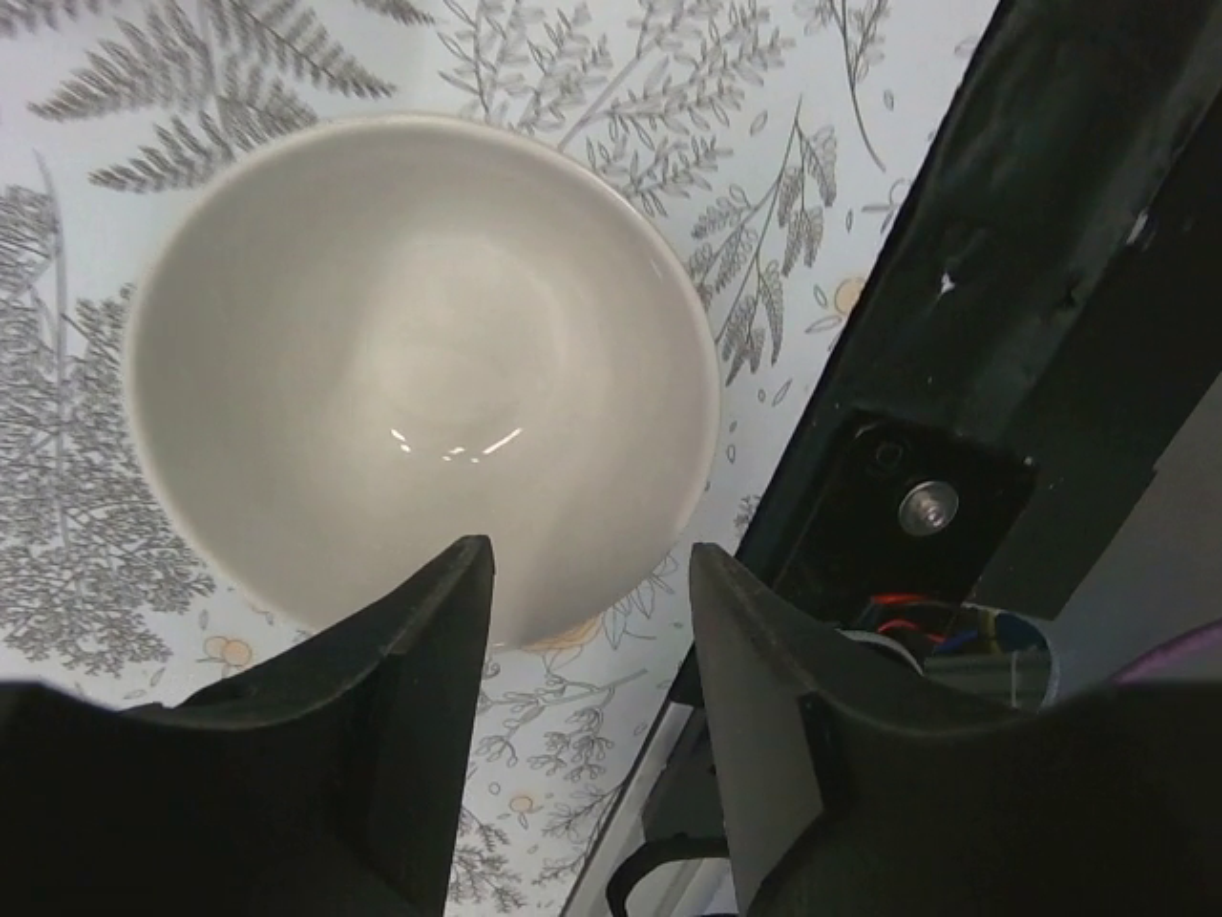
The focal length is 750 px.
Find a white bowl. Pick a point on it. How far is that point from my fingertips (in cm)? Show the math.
Where the fingertips would meet: pixel (589, 556), depth ≈ 14.9 cm
White bowl: pixel (413, 335), depth ≈ 19.9 cm
Forward = object depth - fingertip depth = 19.9 - 14.9 = 5.0 cm
Right of the fingertips ≈ -4.7 cm
Down from the fingertips ≈ -5.3 cm
Straight-line distance = √(forward² + right² + down²) = √(5.0² + (-4.7)² + (-5.3)²) = 8.7 cm
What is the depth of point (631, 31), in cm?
17.6
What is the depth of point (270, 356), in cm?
17.1
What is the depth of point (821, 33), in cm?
18.0
